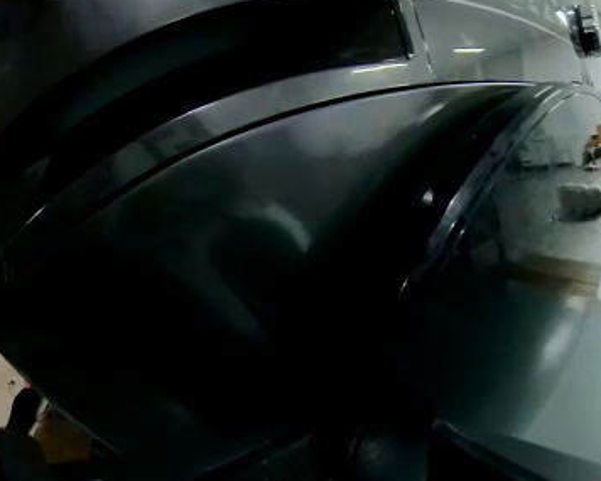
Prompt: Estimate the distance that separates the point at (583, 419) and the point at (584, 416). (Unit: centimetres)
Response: 1.3 centimetres.

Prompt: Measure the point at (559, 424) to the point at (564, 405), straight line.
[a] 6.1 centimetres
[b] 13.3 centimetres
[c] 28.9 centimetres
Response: a

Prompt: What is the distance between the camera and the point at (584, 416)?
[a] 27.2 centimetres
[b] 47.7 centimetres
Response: a

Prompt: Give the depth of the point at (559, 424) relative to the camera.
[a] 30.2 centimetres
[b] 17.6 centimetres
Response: a

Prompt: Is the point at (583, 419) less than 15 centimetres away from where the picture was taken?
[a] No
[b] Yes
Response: a

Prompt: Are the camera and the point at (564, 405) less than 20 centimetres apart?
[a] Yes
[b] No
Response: b

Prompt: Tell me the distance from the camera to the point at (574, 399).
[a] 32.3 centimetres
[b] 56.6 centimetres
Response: a

